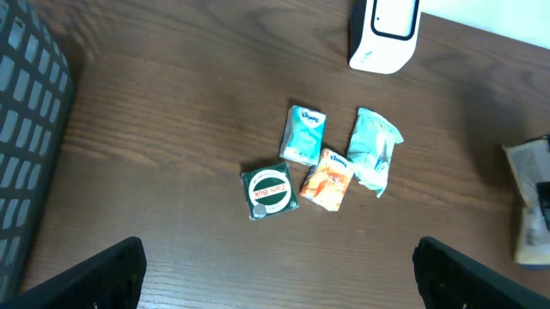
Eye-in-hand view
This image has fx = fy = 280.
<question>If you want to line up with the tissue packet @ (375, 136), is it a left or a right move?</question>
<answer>right</answer>
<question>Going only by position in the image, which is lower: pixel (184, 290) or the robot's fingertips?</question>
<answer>pixel (184, 290)</answer>
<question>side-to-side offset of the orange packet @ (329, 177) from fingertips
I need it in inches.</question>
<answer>right by 2.8</answer>
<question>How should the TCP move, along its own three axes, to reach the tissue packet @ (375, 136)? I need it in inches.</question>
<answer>right by 5.5, down by 3.2, forward by 11.8</answer>
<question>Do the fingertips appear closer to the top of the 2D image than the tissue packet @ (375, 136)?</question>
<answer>no</answer>
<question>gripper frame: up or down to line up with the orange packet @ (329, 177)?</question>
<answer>down</answer>
